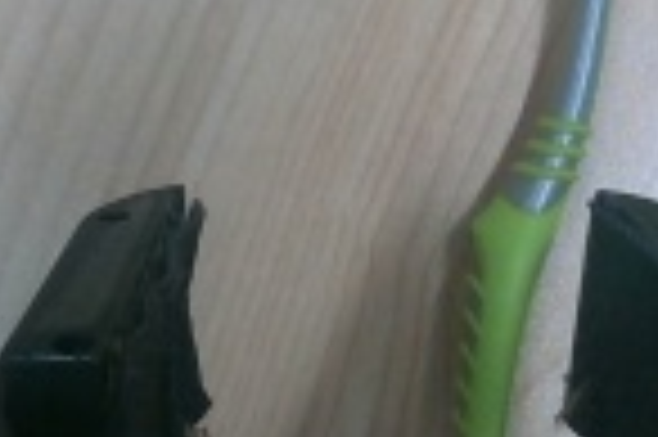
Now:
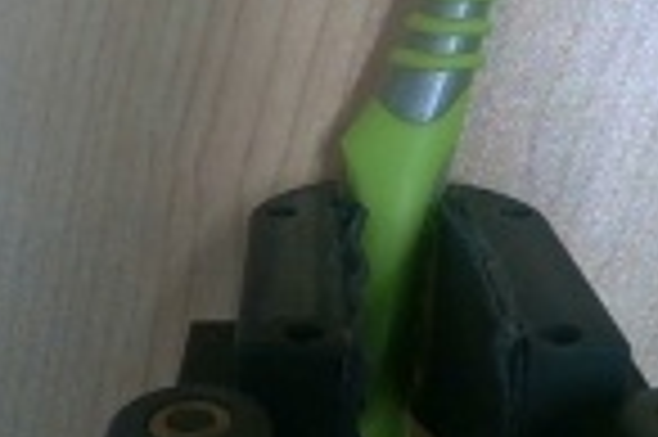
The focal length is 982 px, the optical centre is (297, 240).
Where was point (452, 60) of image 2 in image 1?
[557, 172]
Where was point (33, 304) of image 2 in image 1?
[236, 329]
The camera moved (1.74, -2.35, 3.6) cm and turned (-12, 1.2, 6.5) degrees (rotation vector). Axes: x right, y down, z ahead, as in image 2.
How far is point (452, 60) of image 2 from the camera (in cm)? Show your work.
Match in image 1: (557, 172)
Lens distortion: small
Without the rotation = (557, 172) rotated by (12, -1.2, -6.5) degrees = (524, -69)
Parallax in y = -69 - 60 = -129 px
Pixels from centre = -69 - 240 = -309 px
Depth = (focal length * move down - pixels from centre * move ahead) / parallax = (982 * (-2.35) - (-309) * 3.6) / (-129) = (-2307.7 - (-1112.4)) / (-129) = -1195.3 / (-129) = 9.3 cm
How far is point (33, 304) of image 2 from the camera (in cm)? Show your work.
Match in image 1: (236, 329)
Lens distortion: small
Without the rotation = (236, 329) rotated by (12, -1.2, -6.5) degrees = (214, 131)
Parallax in x = 214 - 33 = 181 px
Pixels from centre = 214 - 297 = -83 px
Depth = (focal length * move right - pixels from centre * move ahead) / parallax = (982 * 1.74 - (-83) * 3.6) / 181 = (1708.68 - (-298.8)) / 181 = 2007.48 / 181 = 11.1 cm
